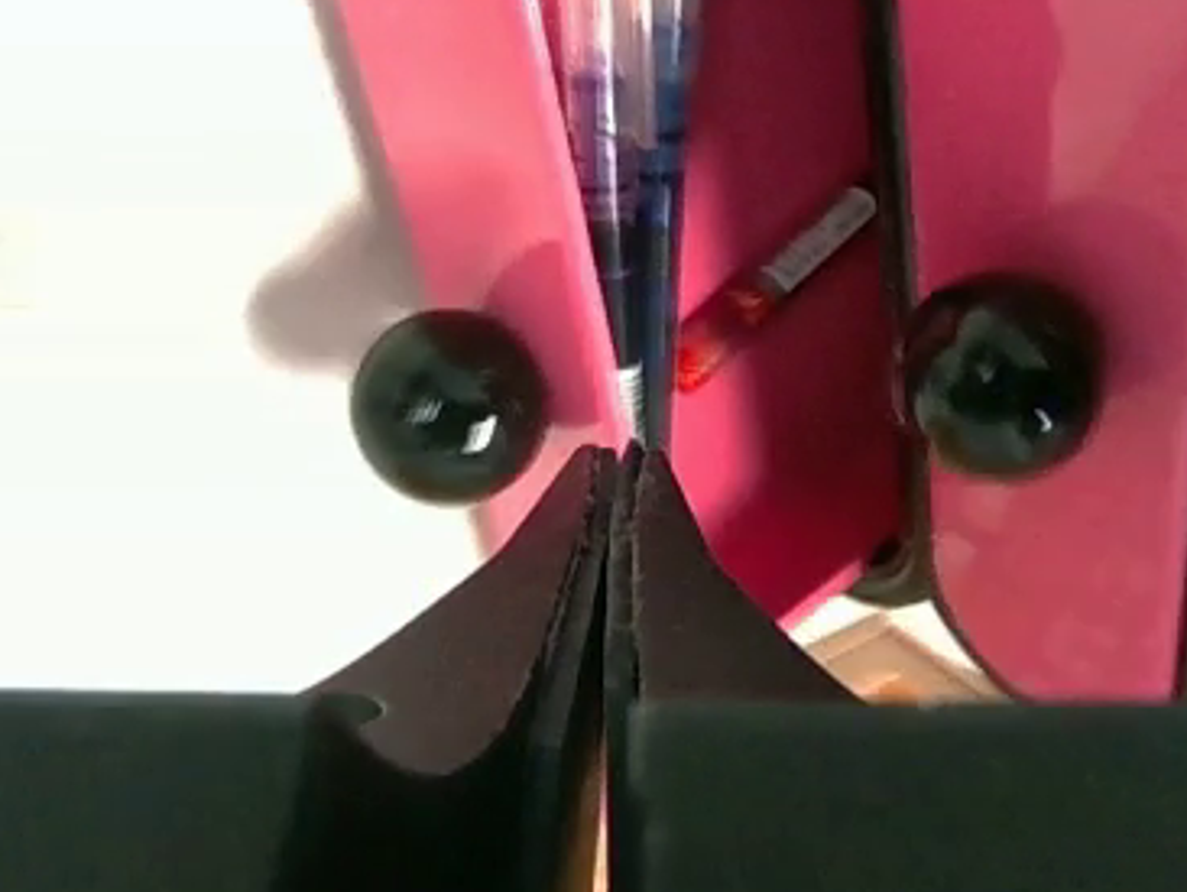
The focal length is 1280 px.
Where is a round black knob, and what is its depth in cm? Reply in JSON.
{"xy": [452, 397], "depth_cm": 18.3}
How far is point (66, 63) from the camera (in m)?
0.171
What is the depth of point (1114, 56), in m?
0.153
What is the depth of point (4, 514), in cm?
18.8
